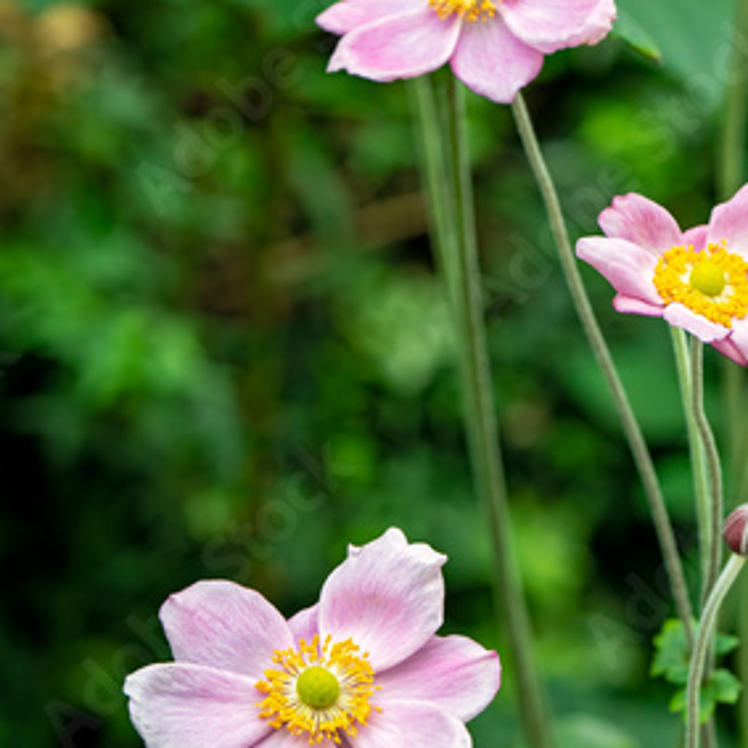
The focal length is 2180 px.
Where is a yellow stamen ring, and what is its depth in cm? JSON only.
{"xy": [318, 688], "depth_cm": 35.7}
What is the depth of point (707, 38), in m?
0.582
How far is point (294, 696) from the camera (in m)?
0.362
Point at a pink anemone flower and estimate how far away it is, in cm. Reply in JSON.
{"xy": [321, 696], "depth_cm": 35.7}
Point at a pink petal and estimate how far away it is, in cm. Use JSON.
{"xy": [384, 598], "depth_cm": 36.2}
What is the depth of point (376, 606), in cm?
36.3
